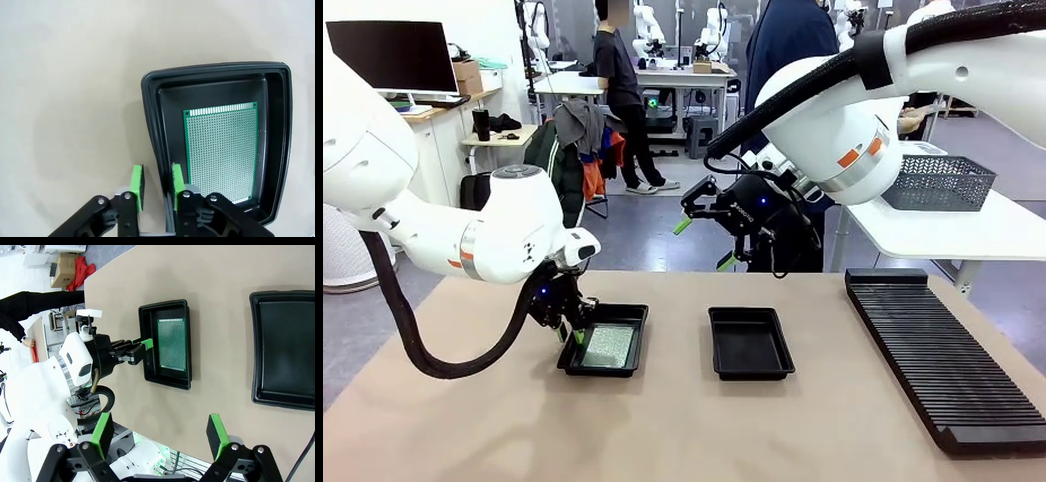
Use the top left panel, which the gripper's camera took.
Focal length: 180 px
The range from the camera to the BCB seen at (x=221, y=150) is 6.8 inches.
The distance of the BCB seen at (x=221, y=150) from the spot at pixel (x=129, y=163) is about 3.7 inches.
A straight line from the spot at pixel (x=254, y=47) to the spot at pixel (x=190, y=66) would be 3.6 inches long.
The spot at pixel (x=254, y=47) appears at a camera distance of 6.2 inches.
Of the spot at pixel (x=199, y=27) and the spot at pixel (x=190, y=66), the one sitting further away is the spot at pixel (x=199, y=27).
